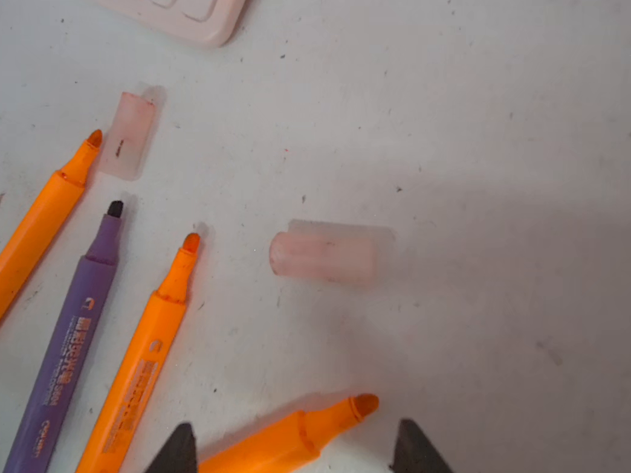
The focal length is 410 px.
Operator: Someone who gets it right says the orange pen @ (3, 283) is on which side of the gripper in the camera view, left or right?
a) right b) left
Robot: b
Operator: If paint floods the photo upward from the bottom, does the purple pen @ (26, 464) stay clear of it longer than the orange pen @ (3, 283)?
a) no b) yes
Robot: a
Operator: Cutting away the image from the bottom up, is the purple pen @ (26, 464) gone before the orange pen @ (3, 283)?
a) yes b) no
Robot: a
